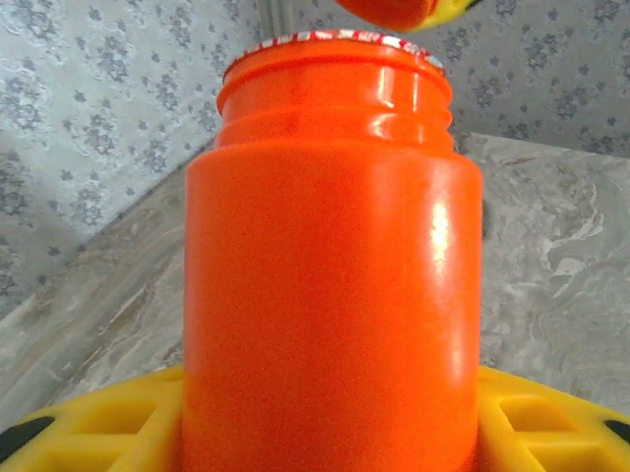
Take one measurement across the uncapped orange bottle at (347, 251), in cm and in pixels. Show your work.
Physical span ≈ 4.6 cm
Edge pixels: (185, 249), (479, 254)
Span in the image = √((479 - 185)² + (254 - 249)²) = 294 px
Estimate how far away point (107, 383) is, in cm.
33.2
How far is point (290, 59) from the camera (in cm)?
5.4
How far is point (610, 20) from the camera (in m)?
0.473
